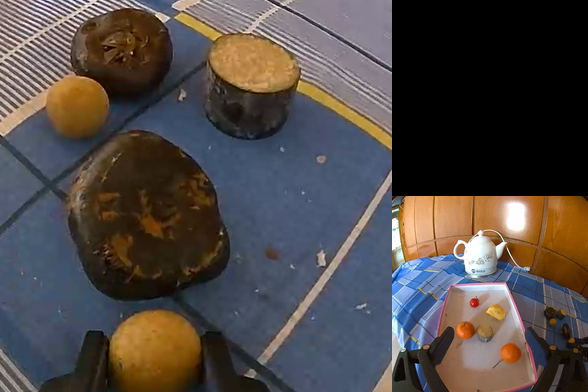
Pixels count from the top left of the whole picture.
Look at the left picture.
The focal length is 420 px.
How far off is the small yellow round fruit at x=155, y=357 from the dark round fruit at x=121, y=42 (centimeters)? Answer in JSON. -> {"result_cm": 11.9}
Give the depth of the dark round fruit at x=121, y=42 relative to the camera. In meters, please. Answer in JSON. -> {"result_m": 0.155}
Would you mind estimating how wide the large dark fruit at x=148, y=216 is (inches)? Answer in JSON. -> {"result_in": 1.7}
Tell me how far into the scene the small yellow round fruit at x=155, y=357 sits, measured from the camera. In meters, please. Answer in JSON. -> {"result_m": 0.105}
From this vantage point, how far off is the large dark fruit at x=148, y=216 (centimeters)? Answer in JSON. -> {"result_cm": 11.5}
